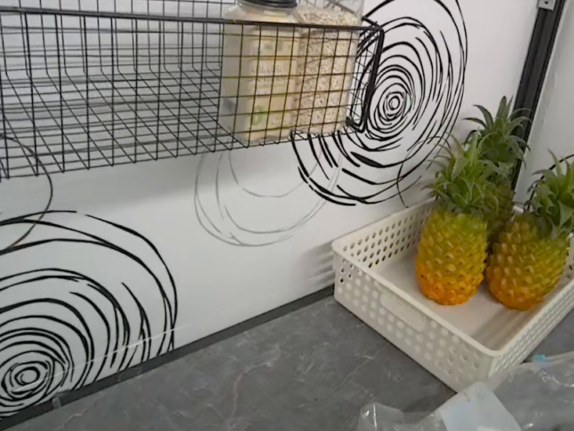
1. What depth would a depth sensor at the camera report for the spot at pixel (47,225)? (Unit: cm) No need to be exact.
Looks like 53 cm.
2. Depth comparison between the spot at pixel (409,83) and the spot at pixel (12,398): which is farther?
My answer is the spot at pixel (409,83).
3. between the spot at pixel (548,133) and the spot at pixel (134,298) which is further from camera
I'd go with the spot at pixel (548,133).
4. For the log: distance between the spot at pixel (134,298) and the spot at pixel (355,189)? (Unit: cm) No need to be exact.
I'd say 31 cm.
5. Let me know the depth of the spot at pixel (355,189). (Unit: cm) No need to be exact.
That's 74 cm.
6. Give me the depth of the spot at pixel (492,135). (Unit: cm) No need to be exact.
The camera is 71 cm from the spot at pixel (492,135).
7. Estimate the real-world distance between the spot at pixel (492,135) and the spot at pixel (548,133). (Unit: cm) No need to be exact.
22 cm or so.
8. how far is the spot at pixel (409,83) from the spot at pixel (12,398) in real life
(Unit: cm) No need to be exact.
It's about 56 cm.
